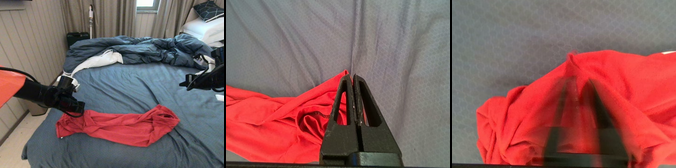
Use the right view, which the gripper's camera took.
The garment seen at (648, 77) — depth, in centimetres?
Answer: 14.1 cm
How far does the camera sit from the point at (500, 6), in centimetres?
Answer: 14.1 cm
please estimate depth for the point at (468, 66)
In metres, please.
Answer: 0.139 m
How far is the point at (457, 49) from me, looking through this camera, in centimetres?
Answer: 13.7 cm
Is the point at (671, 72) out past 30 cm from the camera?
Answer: no
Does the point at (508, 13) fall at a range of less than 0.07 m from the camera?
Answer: no
